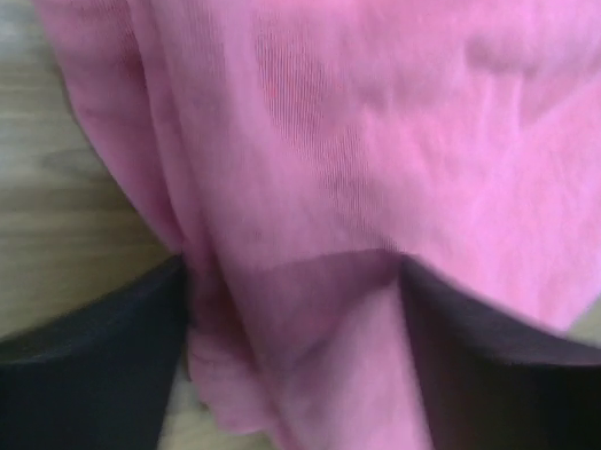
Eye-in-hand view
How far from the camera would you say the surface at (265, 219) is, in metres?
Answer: approximately 0.126 metres
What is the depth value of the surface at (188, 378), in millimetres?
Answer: approximately 162 millimetres
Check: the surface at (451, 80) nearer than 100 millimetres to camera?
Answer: no
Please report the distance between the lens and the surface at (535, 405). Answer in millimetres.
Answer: approximately 60 millimetres
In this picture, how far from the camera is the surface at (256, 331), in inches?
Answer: approximately 5.4 inches
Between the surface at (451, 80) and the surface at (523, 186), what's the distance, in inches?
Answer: approximately 2.6 inches
